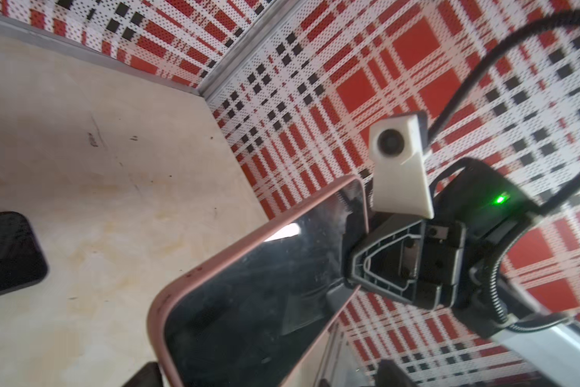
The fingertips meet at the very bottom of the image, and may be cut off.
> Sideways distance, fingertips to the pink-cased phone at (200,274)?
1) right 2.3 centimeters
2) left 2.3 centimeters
2
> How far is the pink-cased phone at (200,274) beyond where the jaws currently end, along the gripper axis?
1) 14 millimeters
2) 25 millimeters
1
